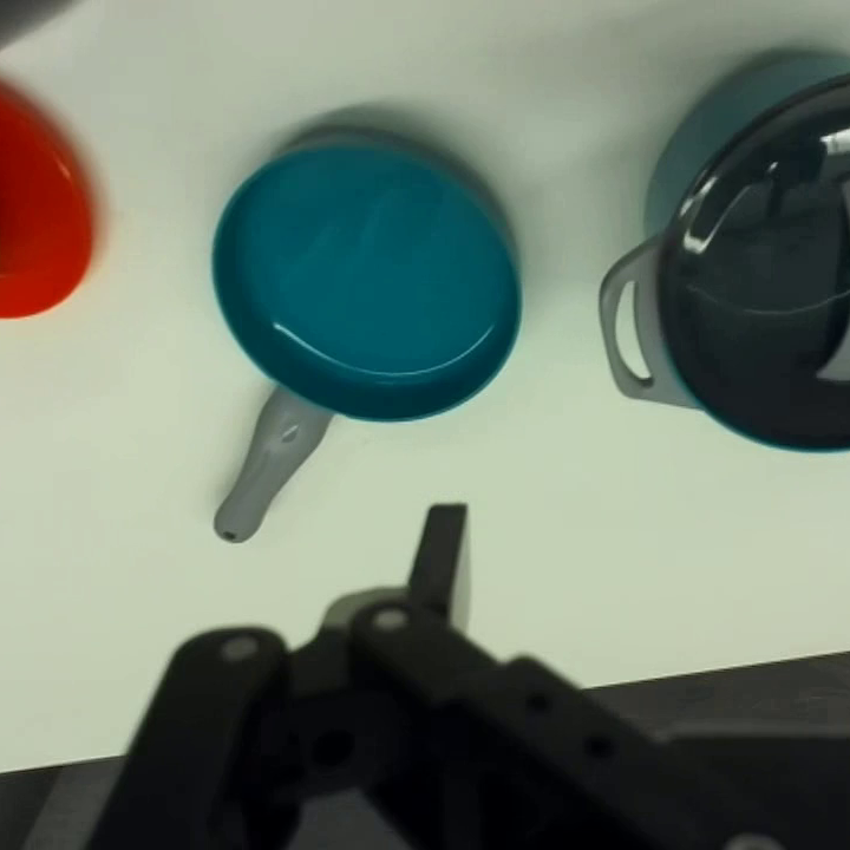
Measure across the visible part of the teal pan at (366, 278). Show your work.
Actual size: about 11.0 cm
Edge pixels: (236, 338), (517, 335)
Apparent size = sqrt((517 - 236)^2 + (338 - 335)^2) = 281 px
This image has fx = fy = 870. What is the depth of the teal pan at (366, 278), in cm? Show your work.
Depth = focal length * actual size / apparent size = 870 * 11.0 / 281 = 34.1 cm
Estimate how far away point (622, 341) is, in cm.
36.2
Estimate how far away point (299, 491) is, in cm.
41.1
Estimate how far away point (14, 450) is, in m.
0.399
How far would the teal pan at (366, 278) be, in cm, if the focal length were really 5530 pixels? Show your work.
Depth = focal length * actual size / apparent size = 5530 * 11.0 / 281 = 216.5 cm
